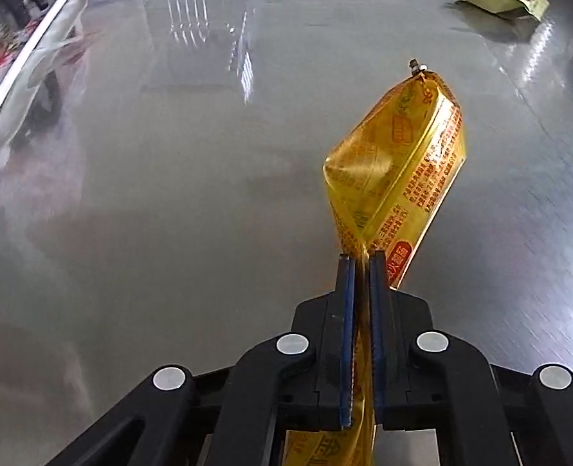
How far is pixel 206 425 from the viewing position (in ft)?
0.25

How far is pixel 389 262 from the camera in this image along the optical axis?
12.6 cm

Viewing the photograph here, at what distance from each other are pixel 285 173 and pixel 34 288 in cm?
15.7

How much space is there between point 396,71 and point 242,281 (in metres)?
0.18

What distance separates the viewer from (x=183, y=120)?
234mm

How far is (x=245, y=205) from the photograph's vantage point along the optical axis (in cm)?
20.2

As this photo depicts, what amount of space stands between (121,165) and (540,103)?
285 mm

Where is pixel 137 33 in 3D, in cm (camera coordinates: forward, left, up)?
(28.9, 13.4, 16.0)

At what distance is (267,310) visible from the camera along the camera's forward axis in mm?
175

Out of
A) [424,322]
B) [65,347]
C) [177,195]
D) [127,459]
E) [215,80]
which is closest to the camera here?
[127,459]

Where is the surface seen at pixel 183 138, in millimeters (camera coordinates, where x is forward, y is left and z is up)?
(227, 63, 54)

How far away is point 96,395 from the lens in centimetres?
15.9

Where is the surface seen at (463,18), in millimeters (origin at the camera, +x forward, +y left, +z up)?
(281, -150, 185)

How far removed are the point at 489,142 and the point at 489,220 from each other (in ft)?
0.19

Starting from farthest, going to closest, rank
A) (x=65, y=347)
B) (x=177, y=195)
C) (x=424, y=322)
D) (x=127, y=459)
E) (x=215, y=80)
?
(x=215, y=80) > (x=177, y=195) > (x=65, y=347) > (x=424, y=322) > (x=127, y=459)

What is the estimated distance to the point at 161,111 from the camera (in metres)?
0.24

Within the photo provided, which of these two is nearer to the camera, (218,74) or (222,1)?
(218,74)

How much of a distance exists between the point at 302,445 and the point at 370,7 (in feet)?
1.05

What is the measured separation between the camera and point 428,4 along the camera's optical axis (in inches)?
11.58

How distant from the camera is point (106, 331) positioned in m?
0.17

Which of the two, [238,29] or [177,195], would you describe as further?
[238,29]

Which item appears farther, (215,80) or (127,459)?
(215,80)
